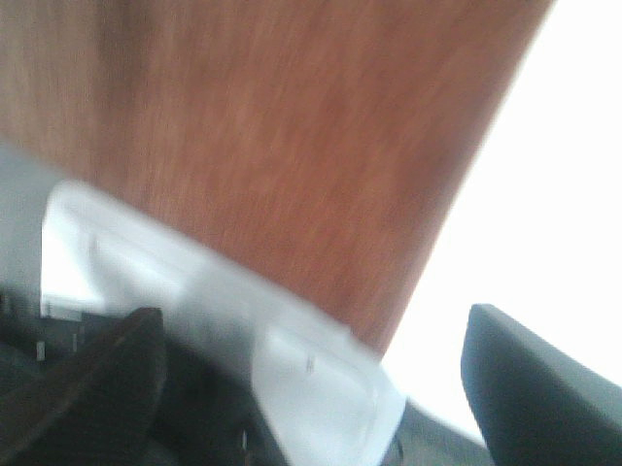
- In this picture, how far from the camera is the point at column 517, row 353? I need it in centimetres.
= 9.4
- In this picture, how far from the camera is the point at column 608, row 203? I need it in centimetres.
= 18.8
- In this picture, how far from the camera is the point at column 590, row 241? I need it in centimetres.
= 19.5
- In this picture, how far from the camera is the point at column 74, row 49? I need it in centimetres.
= 24.3
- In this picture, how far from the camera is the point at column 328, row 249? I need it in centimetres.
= 22.9
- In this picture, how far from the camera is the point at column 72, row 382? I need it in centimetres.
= 8.2
